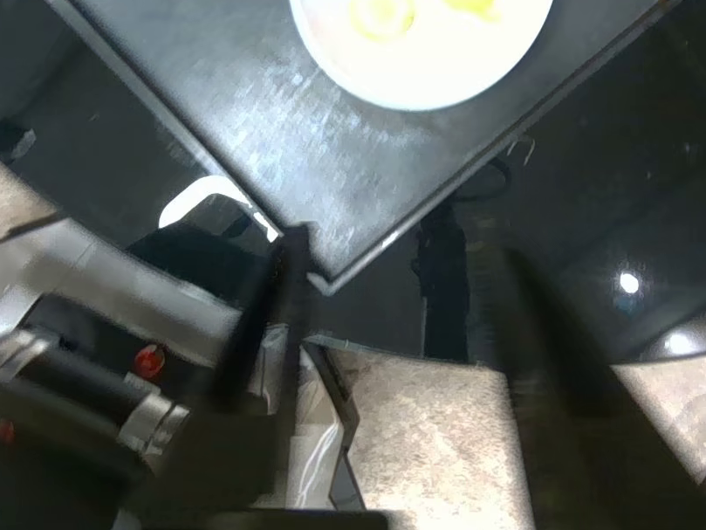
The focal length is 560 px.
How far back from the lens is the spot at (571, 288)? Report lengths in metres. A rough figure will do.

That's 0.34 m.

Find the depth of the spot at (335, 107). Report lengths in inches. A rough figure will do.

Around 13 in.

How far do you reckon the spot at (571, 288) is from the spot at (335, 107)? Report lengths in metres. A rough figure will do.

Around 0.18 m.

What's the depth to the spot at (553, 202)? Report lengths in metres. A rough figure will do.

Approximately 0.33 m.

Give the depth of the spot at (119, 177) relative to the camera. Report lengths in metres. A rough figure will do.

Roughly 0.35 m.

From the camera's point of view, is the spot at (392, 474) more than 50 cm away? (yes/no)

Yes.

